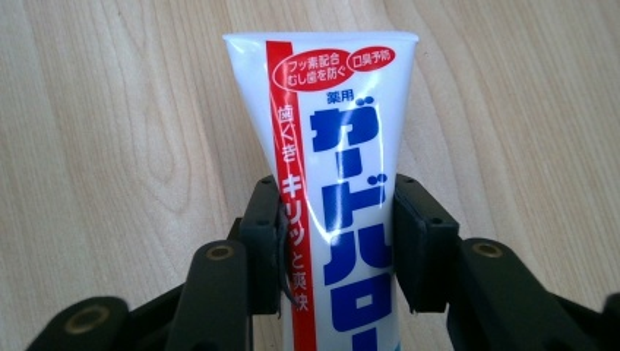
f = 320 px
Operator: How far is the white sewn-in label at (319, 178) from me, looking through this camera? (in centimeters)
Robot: Not in the image
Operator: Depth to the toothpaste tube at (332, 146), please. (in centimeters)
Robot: 7.8
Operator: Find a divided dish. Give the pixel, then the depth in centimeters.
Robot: Not in view
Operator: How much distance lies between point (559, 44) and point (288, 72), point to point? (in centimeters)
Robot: 15.4
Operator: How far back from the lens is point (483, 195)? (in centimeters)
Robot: 14.1
